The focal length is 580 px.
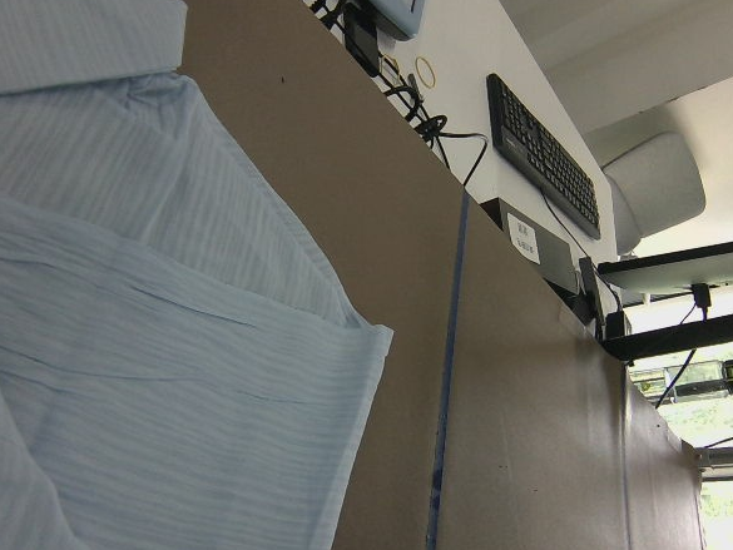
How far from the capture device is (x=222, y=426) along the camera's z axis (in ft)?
0.879

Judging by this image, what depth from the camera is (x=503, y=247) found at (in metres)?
0.580

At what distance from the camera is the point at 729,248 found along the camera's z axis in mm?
675

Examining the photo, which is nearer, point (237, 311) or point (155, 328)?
point (155, 328)

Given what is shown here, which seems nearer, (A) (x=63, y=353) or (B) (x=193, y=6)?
(A) (x=63, y=353)

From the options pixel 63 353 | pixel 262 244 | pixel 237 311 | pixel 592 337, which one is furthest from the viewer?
pixel 592 337

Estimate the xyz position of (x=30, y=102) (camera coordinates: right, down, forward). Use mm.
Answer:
(-136, -70, 239)

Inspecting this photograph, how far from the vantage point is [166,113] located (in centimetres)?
28.7

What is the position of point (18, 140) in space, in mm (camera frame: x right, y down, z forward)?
(-136, -52, 231)

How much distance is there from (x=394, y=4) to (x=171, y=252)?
0.521m

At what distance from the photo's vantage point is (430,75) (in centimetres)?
78.4

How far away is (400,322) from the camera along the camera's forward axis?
0.406 meters

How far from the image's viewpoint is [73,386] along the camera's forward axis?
0.222 meters

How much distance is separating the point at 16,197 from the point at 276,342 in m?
0.136

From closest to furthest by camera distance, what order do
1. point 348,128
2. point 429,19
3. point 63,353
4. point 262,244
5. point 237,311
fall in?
point 63,353 < point 237,311 < point 262,244 < point 348,128 < point 429,19

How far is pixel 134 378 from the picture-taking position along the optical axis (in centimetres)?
24.2

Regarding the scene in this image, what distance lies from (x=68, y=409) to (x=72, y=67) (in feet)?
0.471

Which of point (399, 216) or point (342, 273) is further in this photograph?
point (399, 216)

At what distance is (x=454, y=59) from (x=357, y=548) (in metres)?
0.731

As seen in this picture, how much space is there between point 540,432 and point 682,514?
1.620 feet

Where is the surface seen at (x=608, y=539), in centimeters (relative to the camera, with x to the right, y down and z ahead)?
(25.6, 28.0, 60.4)

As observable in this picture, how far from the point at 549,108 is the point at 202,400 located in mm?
1103

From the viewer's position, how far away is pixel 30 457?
8.01 inches
